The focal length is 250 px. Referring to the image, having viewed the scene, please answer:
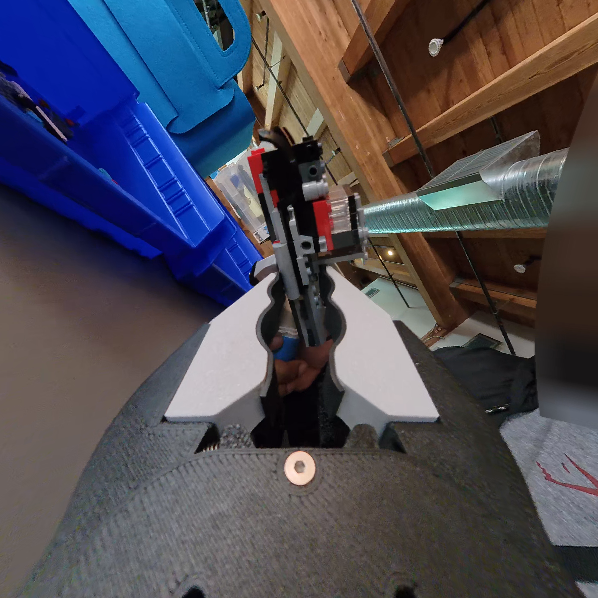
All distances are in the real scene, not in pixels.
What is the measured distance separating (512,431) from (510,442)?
1.3 centimetres

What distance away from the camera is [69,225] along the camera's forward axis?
0.20 m

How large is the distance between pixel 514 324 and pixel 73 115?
16.464 ft

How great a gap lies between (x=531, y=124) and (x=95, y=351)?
3319 mm

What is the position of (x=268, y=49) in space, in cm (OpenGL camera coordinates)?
(-55.6, 456.5, -459.4)

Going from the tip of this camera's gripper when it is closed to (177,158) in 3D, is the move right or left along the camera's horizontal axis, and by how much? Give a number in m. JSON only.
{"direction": "left", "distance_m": 0.161}

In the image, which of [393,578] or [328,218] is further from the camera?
[328,218]

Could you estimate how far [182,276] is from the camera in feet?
1.04

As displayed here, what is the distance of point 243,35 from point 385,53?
12.012 ft

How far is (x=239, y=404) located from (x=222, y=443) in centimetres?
1.1

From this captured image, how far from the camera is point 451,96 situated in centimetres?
261.2

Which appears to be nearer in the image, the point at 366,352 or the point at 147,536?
the point at 147,536

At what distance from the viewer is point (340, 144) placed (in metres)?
3.79

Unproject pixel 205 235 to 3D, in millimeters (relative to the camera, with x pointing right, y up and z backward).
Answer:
(-108, 74, -291)

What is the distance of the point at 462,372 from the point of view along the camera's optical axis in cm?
33.7

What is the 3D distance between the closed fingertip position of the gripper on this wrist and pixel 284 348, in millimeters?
105

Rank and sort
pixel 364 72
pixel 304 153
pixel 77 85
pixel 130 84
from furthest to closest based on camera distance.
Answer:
pixel 364 72, pixel 130 84, pixel 77 85, pixel 304 153

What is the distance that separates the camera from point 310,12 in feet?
10.22

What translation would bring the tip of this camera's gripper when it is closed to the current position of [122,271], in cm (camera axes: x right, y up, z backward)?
(-16.1, 0.9, -7.7)

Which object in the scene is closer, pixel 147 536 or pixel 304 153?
pixel 147 536

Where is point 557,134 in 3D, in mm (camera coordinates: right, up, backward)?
(2130, 1354, -2068)

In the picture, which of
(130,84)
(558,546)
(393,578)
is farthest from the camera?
(130,84)

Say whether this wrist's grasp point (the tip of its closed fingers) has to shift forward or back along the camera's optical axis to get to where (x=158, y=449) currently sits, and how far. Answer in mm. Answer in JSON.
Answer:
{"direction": "back", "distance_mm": 95}

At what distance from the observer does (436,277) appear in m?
4.34

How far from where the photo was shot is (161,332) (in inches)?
8.68

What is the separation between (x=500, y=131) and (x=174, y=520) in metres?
3.48

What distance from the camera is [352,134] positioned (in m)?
3.56
